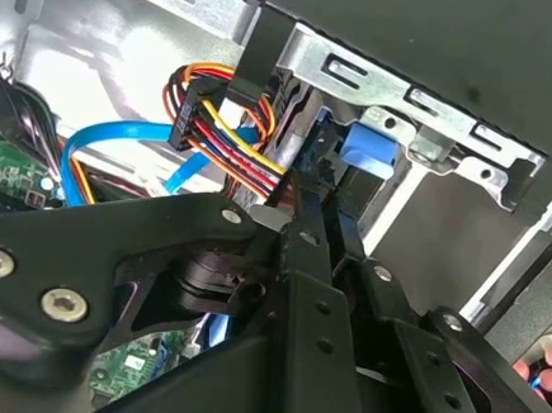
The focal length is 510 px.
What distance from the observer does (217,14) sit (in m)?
0.13

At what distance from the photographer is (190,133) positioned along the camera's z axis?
0.521ft

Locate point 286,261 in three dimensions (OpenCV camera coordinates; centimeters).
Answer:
(0.2, 1.1, 10.3)

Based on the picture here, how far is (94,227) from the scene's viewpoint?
3.39 inches

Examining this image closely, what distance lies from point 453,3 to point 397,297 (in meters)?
0.07

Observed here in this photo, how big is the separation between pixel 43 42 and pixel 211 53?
0.313 ft

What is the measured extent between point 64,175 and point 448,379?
132 mm

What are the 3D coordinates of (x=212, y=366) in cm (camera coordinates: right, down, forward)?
(-1.0, 2.4, 7.5)

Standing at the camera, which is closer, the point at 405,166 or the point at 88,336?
the point at 88,336

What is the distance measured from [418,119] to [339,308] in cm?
7.1

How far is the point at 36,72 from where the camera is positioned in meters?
0.30

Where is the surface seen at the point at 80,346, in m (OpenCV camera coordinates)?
(-0.026, 0.018, 0.065)

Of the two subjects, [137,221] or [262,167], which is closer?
[137,221]

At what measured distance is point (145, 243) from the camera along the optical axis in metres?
0.09

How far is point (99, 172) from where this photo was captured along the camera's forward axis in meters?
0.32

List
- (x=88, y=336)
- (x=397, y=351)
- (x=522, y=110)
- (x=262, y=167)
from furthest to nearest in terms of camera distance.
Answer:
1. (x=262, y=167)
2. (x=522, y=110)
3. (x=397, y=351)
4. (x=88, y=336)

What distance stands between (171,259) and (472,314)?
118mm

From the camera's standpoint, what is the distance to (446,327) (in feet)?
0.37

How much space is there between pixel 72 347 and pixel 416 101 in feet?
0.36

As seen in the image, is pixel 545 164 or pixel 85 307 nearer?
pixel 85 307

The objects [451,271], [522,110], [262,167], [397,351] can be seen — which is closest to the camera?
[397,351]

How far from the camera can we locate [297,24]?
0.422 ft

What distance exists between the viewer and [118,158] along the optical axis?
322mm
